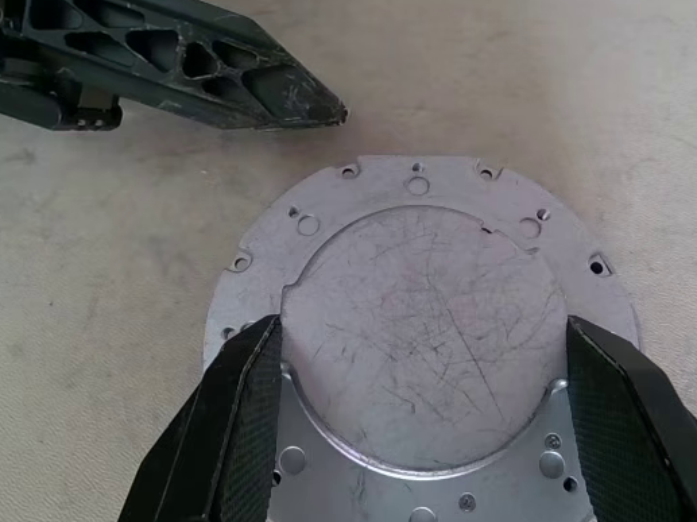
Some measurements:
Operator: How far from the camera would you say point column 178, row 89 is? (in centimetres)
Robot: Approximately 12.3 cm.
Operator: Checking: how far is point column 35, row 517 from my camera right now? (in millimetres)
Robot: 129 mm or so.
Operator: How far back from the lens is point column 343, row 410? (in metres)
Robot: Point column 343, row 410 sits about 0.099 m away.
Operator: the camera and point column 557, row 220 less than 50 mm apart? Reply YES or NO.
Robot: NO
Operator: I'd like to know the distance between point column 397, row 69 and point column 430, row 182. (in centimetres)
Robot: Close to 6.7 cm.
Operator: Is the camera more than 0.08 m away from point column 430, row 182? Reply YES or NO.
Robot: YES
